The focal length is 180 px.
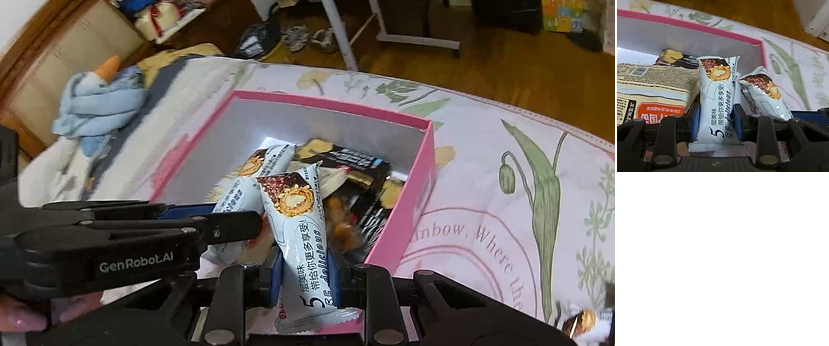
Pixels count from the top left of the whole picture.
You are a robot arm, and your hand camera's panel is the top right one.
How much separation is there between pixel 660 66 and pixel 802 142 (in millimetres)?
250

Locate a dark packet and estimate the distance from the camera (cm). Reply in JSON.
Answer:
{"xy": [676, 58], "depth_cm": 31.1}

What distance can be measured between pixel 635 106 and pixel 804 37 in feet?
4.427

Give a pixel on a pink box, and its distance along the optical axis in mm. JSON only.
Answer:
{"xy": [655, 18], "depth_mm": 261}

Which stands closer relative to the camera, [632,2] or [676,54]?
[676,54]

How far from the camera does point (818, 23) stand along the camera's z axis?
3.943 ft

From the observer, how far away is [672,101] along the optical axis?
221 millimetres

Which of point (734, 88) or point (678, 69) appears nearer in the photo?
point (734, 88)

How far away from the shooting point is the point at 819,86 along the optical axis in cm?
43.0

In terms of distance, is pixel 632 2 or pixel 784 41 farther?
pixel 784 41

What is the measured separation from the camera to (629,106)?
21.4 centimetres

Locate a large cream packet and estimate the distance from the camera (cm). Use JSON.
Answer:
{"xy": [645, 90], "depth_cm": 22.4}

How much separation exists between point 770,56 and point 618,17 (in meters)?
0.352

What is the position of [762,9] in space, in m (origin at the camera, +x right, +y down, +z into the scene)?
(0.309, -0.586, 1.273)

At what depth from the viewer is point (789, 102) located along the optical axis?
37.9 centimetres

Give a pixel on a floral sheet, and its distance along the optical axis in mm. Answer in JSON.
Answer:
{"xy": [821, 64], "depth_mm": 480}

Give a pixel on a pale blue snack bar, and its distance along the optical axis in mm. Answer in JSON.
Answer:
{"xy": [717, 95], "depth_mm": 154}

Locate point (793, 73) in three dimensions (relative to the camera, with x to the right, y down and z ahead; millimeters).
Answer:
(175, -27, 424)

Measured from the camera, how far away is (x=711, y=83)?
159 millimetres

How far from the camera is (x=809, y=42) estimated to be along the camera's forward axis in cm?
125.0

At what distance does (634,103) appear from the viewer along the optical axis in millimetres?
216

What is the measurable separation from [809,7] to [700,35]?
4.357 feet
